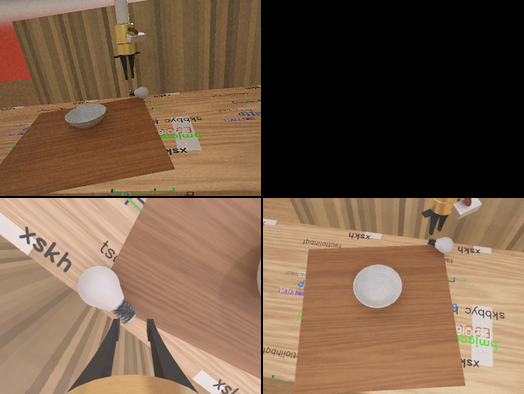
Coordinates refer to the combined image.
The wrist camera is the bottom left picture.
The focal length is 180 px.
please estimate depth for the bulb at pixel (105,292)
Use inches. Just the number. 7.7
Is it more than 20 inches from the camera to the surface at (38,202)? No
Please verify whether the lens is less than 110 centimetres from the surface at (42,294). Yes
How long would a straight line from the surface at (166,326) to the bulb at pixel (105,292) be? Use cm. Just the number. 11.5
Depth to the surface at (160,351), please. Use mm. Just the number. 99
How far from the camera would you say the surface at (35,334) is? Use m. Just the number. 0.553
